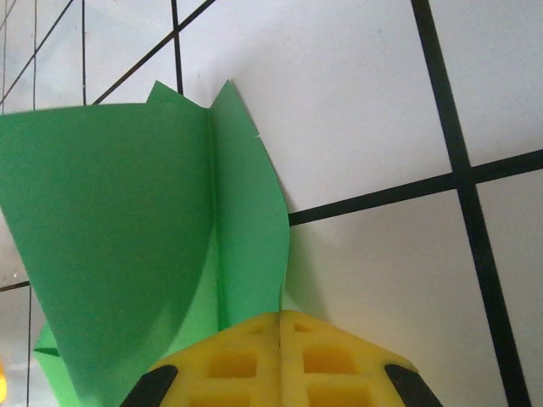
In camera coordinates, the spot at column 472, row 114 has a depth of 0.076 m.
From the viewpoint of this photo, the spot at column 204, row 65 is 0.140 m away.
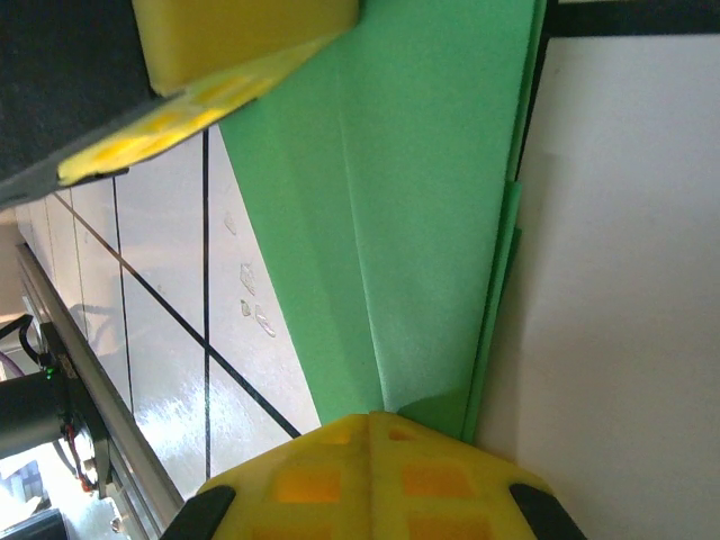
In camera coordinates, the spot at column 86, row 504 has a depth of 0.464 m.
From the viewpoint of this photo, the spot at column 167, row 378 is 0.202 m away.
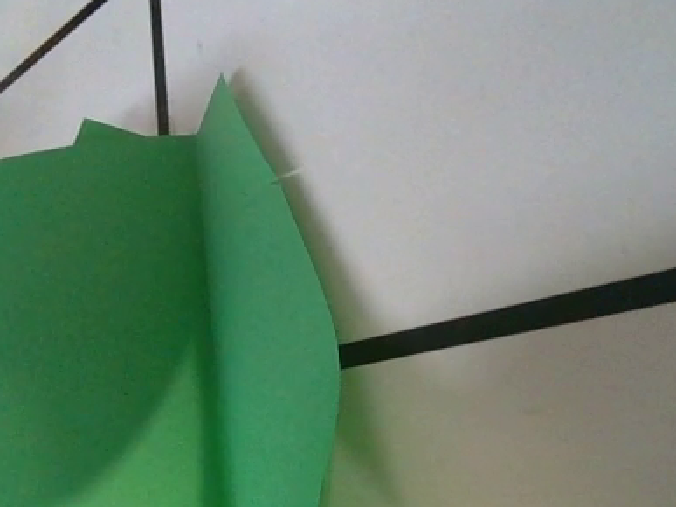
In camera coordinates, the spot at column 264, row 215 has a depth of 0.119 m.
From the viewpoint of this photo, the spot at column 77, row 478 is 0.100 m away.
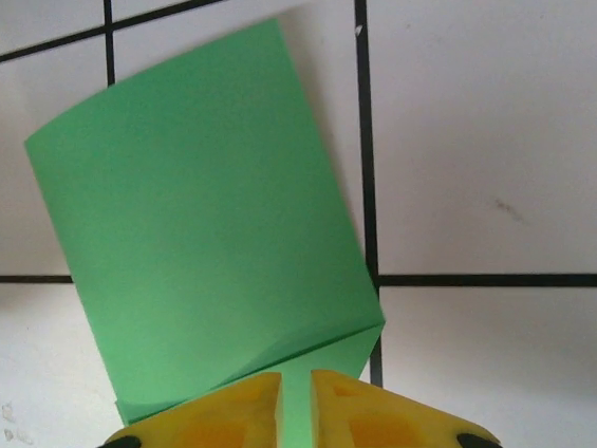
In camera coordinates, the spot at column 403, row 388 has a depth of 0.128 m.
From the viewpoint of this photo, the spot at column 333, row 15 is 0.134 m away.
